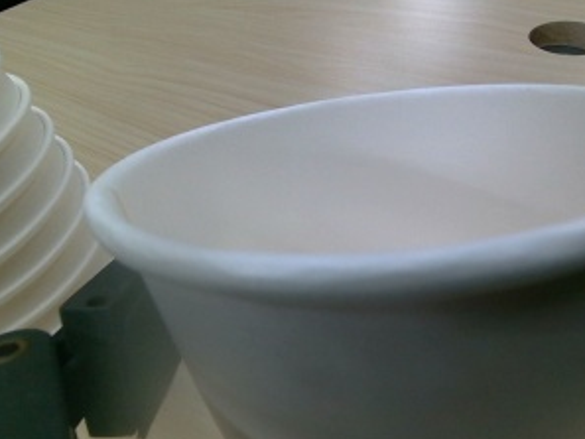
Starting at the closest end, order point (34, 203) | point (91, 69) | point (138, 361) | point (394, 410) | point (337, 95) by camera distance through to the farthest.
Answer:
point (394, 410) → point (138, 361) → point (34, 203) → point (337, 95) → point (91, 69)

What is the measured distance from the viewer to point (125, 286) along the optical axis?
0.234 feet

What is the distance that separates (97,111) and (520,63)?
10.91 inches

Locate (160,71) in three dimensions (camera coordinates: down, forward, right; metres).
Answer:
(-0.109, 0.325, -0.096)

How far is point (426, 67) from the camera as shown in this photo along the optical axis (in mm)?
265

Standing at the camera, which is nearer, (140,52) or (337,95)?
(337,95)

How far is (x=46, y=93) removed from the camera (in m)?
0.334

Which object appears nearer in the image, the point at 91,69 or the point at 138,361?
the point at 138,361

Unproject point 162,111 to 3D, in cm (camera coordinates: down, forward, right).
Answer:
(-7.0, 28.5, -8.3)

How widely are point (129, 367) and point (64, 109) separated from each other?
0.292m

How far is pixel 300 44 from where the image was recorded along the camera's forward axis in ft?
1.042

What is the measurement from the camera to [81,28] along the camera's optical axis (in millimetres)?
416

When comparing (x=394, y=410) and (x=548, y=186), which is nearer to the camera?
(x=394, y=410)

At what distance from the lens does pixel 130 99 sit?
30.3cm

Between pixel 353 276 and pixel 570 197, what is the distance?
0.213 feet

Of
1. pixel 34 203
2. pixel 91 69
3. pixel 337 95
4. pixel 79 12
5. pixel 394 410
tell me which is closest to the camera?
pixel 394 410

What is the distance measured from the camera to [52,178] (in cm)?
15.0

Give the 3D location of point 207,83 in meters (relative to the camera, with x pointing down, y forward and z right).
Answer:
(-0.094, 0.300, -0.057)

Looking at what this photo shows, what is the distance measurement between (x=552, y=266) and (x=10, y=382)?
6.6 cm

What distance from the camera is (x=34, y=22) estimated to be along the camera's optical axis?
1.474ft

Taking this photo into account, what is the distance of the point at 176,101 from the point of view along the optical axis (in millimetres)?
291

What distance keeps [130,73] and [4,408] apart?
0.318 m
